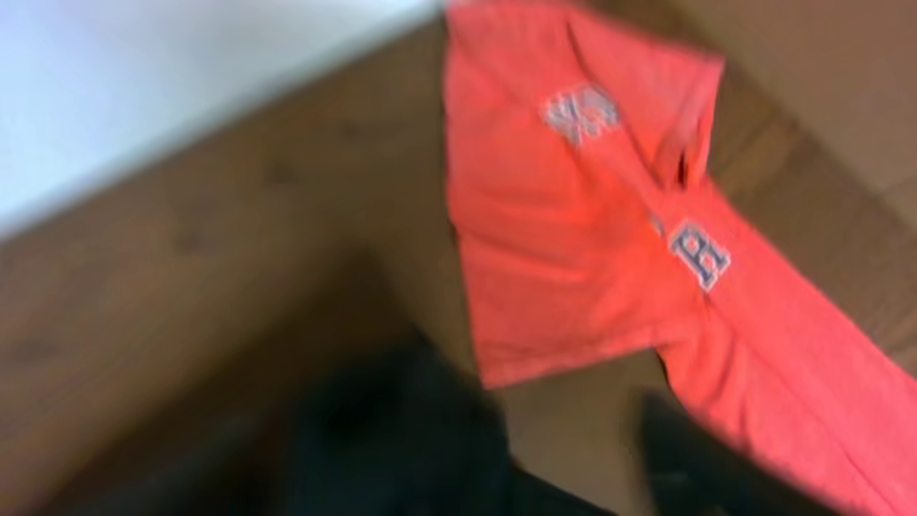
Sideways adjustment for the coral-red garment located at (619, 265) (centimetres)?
13.8 cm to the right
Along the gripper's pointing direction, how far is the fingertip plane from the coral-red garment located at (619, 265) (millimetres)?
About 283 mm
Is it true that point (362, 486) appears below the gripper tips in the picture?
Yes
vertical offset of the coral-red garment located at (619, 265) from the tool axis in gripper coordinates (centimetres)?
10.0 cm down
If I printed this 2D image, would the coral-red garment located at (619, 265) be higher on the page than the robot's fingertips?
Yes
